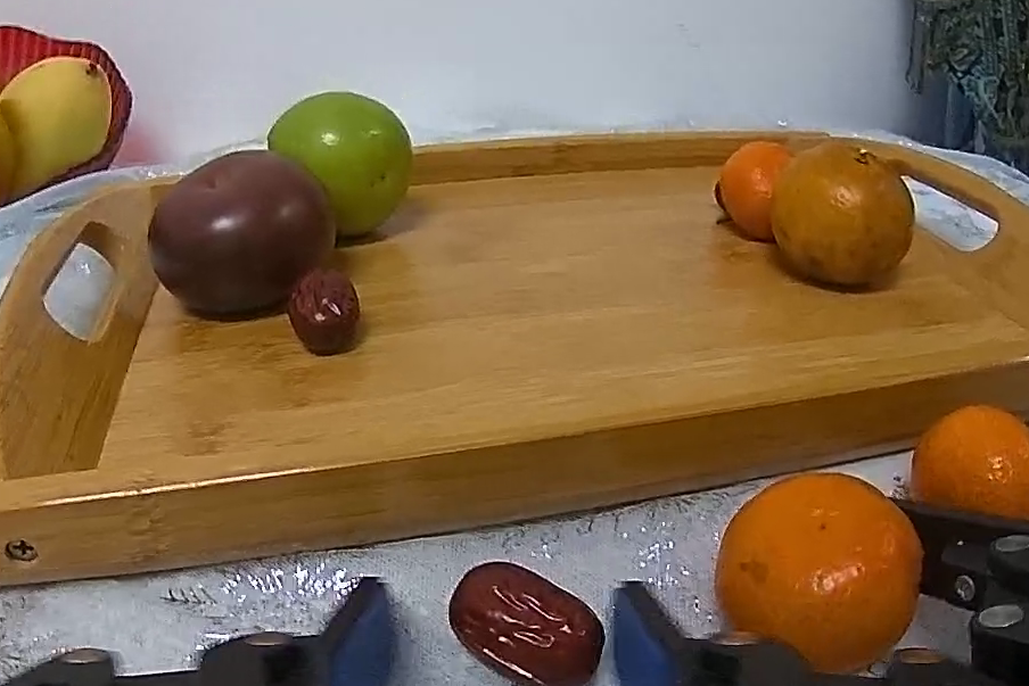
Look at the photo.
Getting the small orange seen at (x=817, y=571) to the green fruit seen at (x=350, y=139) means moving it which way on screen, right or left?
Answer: Left.
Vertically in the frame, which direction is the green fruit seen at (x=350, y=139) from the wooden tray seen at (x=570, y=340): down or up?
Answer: Up.
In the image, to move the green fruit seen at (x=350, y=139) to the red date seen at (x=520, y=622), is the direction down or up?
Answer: Down.
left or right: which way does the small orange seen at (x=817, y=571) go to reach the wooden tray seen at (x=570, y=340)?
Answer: Left.
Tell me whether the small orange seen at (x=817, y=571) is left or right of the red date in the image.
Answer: Right.
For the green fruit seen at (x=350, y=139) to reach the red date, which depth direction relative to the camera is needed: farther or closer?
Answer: Closer.
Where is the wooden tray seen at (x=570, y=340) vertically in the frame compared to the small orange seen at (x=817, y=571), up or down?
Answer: Up.
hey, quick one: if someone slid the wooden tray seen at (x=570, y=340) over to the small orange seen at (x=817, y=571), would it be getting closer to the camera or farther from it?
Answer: Closer.
